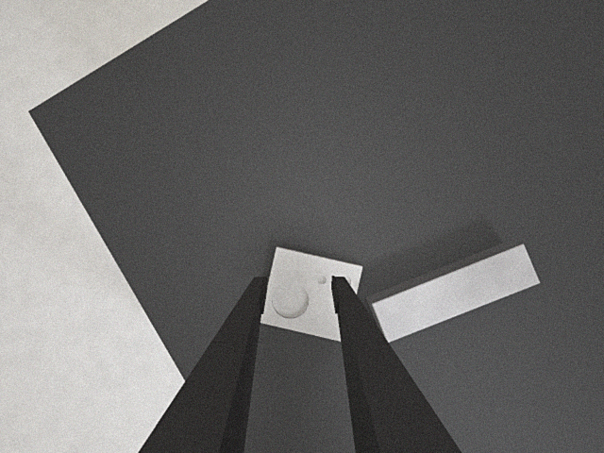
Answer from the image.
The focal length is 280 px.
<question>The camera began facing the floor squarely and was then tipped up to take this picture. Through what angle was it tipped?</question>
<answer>2°</answer>
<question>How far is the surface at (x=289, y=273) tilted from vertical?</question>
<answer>90°</answer>
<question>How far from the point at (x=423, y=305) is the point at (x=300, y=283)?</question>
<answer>12.0 cm</answer>
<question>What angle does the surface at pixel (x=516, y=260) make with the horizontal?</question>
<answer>0°</answer>
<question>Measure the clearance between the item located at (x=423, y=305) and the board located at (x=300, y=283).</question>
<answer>1.2 cm</answer>
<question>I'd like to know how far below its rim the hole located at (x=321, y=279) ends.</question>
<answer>0.3 cm</answer>
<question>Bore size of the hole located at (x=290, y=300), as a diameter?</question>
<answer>3.8 cm</answer>
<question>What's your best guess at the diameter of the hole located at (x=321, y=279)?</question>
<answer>0.9 cm</answer>
